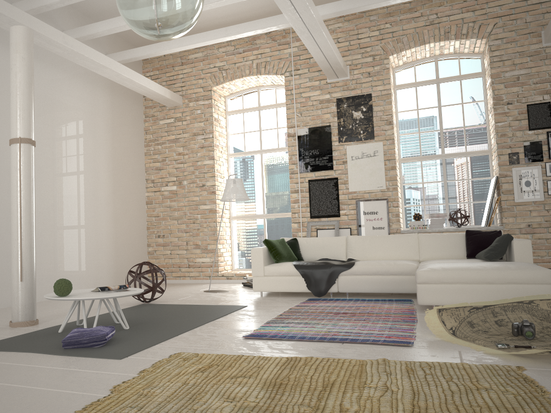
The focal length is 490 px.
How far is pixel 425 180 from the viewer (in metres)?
8.85

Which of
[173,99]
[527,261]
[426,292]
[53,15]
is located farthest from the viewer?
[173,99]

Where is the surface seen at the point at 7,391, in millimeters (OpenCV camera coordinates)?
(-1457, 1016, 2519)

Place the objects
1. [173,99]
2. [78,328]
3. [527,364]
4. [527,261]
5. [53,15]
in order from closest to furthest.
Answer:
1. [527,364]
2. [78,328]
3. [527,261]
4. [53,15]
5. [173,99]

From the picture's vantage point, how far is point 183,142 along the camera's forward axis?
31.2 ft

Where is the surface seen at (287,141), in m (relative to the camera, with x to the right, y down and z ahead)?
(0.21, -1.27, 9.60)

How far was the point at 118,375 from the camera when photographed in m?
2.84

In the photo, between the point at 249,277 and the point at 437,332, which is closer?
the point at 437,332

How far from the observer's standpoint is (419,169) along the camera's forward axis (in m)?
8.88

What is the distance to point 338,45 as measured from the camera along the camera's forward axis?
869cm

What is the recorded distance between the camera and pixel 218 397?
95.5 inches

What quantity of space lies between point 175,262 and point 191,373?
6.70 meters

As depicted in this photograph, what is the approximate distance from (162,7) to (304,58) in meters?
6.65

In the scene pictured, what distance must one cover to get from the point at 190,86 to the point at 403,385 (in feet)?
26.1

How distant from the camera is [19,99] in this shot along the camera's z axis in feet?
15.6

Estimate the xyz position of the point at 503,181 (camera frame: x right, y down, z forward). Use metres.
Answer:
(3.38, -0.37, 7.87)

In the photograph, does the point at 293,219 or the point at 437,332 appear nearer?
the point at 437,332

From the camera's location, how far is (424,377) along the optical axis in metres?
2.78

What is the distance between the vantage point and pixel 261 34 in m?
9.13

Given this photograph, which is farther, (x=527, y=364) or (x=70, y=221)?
(x=70, y=221)

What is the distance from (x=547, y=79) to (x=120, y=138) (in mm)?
6971

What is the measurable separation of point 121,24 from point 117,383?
6065 mm

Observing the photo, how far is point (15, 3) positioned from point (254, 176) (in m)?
5.13
